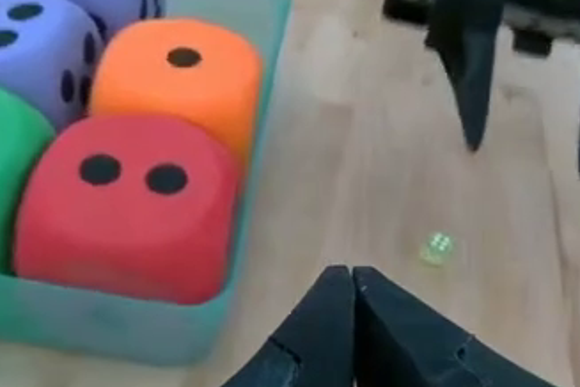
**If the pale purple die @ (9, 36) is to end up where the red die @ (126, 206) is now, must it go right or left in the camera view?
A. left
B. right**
B.

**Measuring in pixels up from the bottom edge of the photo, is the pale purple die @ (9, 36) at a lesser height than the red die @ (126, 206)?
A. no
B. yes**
A.

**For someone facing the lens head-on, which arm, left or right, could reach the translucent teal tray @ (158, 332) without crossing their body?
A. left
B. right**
B.

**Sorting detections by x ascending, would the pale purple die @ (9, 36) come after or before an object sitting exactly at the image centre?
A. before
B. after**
A.

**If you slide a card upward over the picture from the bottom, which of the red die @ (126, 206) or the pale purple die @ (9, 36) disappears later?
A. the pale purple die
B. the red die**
A.

